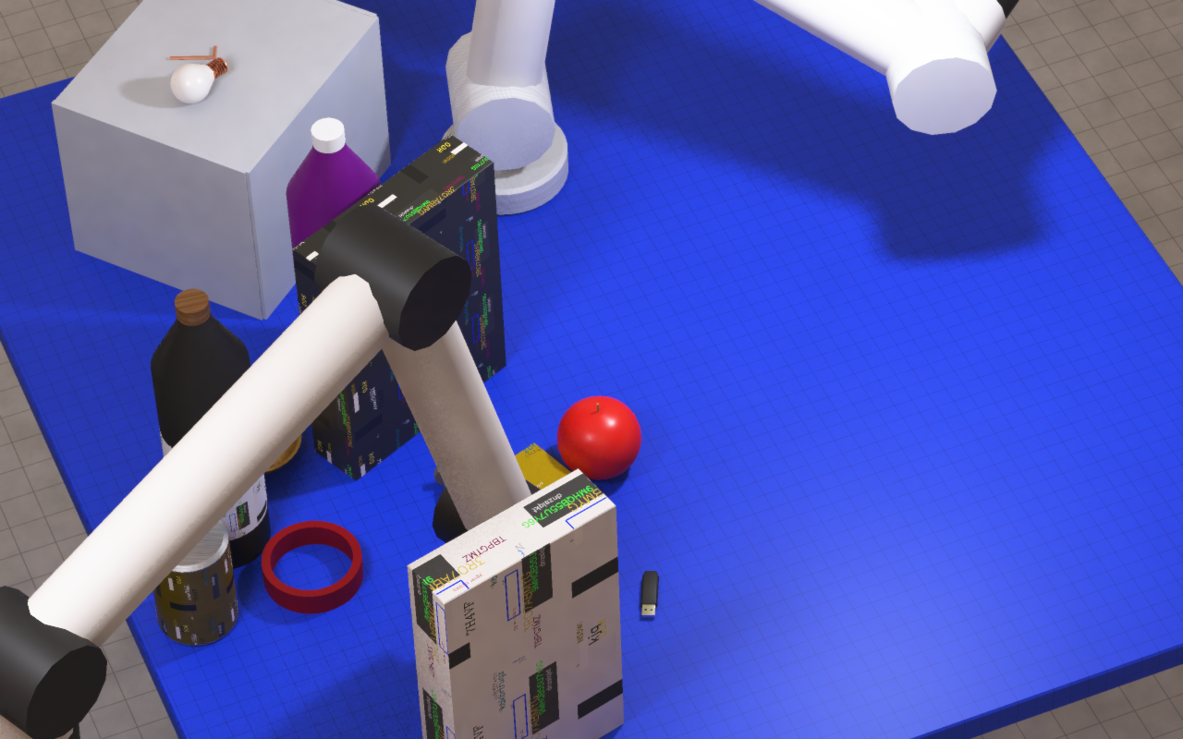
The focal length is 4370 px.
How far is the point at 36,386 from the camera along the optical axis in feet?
13.735

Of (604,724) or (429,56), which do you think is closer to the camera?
(604,724)

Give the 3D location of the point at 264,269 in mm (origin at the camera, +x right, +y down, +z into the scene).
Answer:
(-314, -96, 4197)

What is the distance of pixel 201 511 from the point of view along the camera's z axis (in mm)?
3407

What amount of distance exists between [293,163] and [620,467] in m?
0.442

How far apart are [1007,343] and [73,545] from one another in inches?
56.15

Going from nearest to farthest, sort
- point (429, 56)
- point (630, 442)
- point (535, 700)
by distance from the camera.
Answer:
1. point (535, 700)
2. point (630, 442)
3. point (429, 56)

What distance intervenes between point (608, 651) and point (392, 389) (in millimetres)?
398

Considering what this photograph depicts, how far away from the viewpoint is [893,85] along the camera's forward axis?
4.046m

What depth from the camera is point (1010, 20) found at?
5750 mm

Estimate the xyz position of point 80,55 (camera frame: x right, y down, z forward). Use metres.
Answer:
(-0.672, -0.413, 5.754)

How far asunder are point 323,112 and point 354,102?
0.212ft

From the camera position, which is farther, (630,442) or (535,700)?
(630,442)

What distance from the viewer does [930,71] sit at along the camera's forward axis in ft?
13.204

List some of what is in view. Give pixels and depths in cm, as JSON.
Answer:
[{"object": "box", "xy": [523, 622], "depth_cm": 369.0}, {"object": "can", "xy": [200, 593], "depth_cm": 390.4}]

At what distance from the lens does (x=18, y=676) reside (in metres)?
3.330

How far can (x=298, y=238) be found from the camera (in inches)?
158.76

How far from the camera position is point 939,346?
13.743 ft
